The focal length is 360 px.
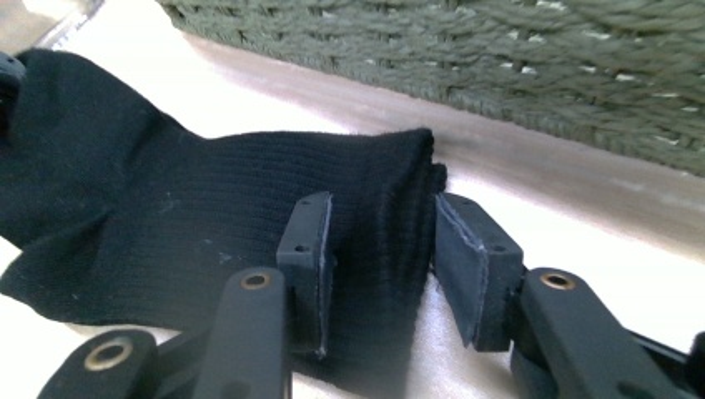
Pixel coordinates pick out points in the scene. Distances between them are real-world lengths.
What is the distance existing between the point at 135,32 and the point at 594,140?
25.0cm

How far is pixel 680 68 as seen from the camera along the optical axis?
0.08m

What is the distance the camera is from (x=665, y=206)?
4.02 inches

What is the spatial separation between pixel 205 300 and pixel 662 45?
5.03 inches

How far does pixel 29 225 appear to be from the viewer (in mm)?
147

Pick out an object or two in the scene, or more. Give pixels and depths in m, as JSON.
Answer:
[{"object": "ribbed cuff", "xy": [366, 216], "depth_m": 0.100}]

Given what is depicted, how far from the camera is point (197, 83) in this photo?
182 mm

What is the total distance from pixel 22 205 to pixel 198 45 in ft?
0.37

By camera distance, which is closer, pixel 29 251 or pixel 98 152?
pixel 29 251

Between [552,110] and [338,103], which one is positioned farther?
[338,103]

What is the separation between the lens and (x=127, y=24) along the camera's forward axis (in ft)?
0.75

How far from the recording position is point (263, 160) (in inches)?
4.84

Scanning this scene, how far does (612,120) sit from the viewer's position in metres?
0.10

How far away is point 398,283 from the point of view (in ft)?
0.30

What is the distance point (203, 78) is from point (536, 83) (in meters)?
0.15

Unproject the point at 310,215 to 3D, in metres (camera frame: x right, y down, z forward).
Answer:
(-0.010, 0.004, 0.085)

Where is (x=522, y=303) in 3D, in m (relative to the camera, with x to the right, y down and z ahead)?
(0.032, 0.019, 0.066)

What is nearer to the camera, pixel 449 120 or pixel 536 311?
pixel 536 311
